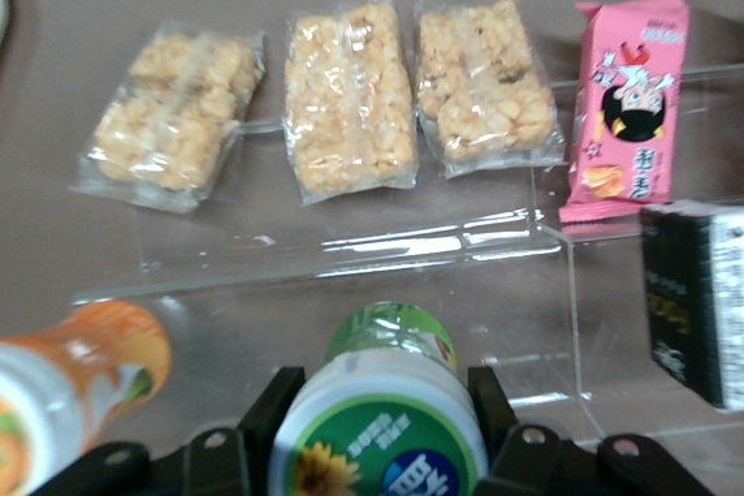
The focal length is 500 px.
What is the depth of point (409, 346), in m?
0.143
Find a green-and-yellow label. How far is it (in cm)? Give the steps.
Pixel: (384, 421)
Edges: (289, 460), (474, 460)
Size in the image = 474 - 289 = 185 px
True size ≈ 4.3 cm
Depth = focal length * true size / size in the image = 500 * 4.3 / 185 = 11.6 cm
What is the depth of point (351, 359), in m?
0.130
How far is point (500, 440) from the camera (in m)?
0.110
